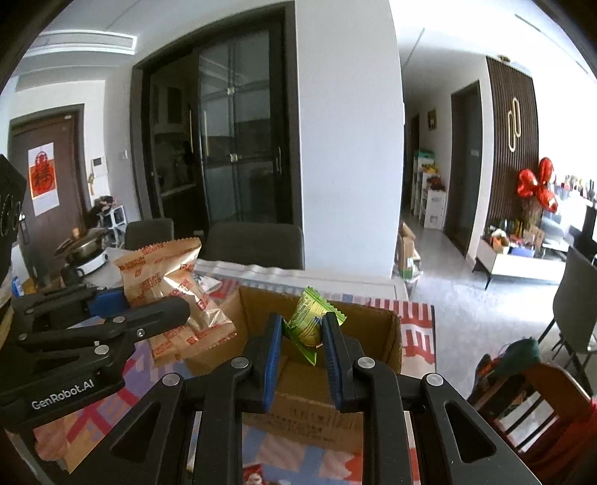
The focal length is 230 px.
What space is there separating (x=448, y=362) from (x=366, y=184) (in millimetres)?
1174

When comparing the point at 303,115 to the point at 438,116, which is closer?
the point at 303,115

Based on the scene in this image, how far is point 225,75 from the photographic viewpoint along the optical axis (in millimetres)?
1178

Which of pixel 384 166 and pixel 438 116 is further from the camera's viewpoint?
pixel 438 116

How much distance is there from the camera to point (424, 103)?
3.203 m

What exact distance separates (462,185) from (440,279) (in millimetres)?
1512

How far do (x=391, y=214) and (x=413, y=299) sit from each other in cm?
78.2

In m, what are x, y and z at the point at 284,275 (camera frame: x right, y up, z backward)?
(-0.049, -0.052, -0.655)

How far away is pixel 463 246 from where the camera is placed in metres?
2.372

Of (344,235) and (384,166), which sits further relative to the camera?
(344,235)

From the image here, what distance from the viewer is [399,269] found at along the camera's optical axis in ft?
4.848

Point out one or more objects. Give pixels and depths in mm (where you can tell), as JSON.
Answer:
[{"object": "box", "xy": [376, 324], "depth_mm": 281}, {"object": "bag", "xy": [176, 290], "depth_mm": 129}, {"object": "small green snack packet", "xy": [308, 320], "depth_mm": 118}, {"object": "wooden chair", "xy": [541, 402]}]

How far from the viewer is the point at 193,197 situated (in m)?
2.471

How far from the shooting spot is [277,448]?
231mm

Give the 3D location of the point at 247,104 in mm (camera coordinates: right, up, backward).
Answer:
(-366, 1018, -1263)

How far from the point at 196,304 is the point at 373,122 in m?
1.301

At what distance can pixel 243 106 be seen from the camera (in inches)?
50.17

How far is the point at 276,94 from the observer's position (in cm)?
118.1
